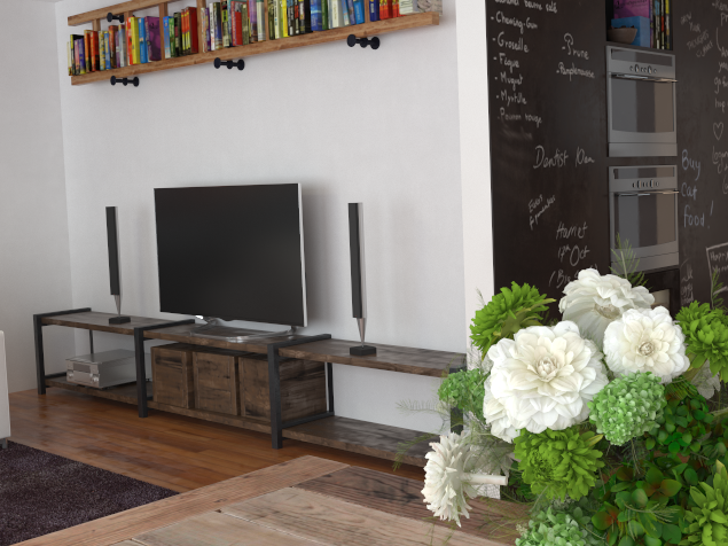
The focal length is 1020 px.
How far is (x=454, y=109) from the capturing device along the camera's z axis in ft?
14.6

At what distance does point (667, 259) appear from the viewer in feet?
15.0

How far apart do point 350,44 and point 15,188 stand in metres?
2.97

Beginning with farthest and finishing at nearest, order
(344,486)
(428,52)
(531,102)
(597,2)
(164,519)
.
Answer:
(428,52) > (597,2) > (531,102) > (344,486) > (164,519)

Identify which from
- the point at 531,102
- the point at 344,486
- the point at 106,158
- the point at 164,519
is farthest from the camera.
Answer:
the point at 106,158

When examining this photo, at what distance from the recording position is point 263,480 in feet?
6.12

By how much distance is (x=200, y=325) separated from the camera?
586cm

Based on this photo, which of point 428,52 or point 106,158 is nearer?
point 428,52

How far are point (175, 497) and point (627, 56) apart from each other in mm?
3168

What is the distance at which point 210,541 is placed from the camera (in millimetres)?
1555

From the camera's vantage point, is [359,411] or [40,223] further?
[40,223]

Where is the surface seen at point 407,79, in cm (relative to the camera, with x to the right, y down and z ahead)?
(20, -88, 463)

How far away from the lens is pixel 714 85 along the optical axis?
16.0 feet

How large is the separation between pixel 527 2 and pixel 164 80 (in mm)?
2823

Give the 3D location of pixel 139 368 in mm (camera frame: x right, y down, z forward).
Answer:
(-1241, 529, 5726)

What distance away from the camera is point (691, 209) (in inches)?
187

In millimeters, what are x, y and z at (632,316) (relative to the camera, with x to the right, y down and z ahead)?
(233, 37, 874)

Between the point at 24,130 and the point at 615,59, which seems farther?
the point at 24,130

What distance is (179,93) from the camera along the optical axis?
231 inches

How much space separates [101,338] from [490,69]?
394cm

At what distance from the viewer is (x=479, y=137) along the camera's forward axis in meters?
3.68

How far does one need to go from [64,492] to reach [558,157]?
2460mm

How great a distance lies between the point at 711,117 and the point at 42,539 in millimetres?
4098
